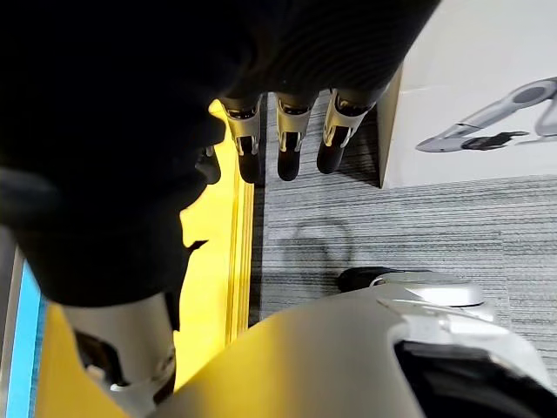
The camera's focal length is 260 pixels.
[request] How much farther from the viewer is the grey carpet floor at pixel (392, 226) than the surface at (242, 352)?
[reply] 44.6 centimetres.
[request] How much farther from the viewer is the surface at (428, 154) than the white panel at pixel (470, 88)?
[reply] 14.1 centimetres.
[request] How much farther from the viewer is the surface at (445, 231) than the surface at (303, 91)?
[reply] 42.1 centimetres.
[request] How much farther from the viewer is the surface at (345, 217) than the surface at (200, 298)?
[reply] 12.5 centimetres.
